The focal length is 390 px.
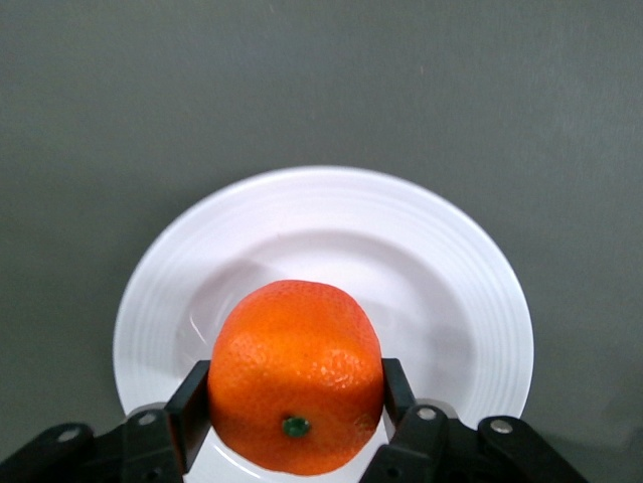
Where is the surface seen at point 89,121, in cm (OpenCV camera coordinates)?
(-12.2, -6.3, 20.5)

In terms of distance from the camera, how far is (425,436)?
0.335ft

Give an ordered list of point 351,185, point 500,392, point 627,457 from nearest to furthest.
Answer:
point 351,185 < point 500,392 < point 627,457

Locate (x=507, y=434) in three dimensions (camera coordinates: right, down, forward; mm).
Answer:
(48, 50, 100)

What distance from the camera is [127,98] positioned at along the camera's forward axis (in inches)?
7.95

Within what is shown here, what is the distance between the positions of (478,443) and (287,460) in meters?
0.064

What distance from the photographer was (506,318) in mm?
198

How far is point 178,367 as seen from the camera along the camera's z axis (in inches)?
8.25

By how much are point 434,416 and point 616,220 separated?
0.601 feet

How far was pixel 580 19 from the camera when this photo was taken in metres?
0.193

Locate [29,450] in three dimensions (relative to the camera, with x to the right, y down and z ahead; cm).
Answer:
(-7.4, 5.3, 9.8)

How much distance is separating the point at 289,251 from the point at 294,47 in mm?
103

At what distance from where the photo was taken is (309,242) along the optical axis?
0.202m

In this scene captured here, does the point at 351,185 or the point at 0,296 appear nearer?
the point at 351,185

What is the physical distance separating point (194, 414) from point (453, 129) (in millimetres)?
179

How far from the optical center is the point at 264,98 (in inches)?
7.95

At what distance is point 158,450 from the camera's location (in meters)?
0.093

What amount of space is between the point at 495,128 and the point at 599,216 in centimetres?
8.0

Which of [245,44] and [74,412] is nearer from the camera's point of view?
[245,44]

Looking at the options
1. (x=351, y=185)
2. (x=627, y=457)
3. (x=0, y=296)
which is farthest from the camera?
(x=627, y=457)

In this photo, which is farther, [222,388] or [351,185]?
[351,185]

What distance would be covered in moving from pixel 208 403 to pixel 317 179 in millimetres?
105

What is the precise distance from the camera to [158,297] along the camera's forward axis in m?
0.196
